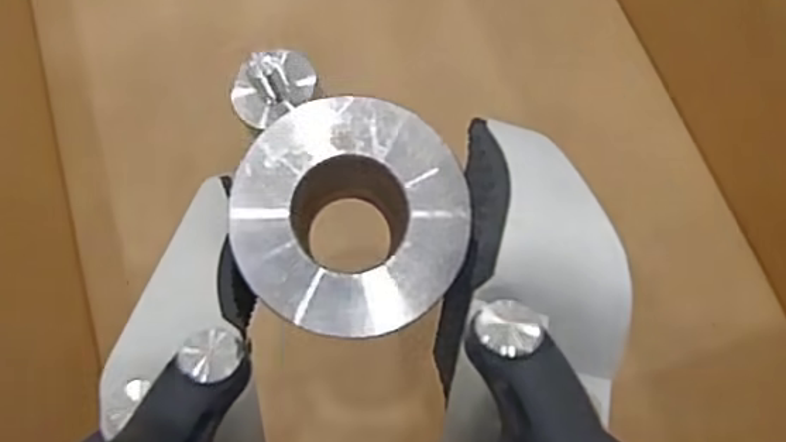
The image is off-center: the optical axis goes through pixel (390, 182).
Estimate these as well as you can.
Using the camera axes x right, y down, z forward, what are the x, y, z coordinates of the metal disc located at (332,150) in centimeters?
(-0.8, -0.5, 11.0)
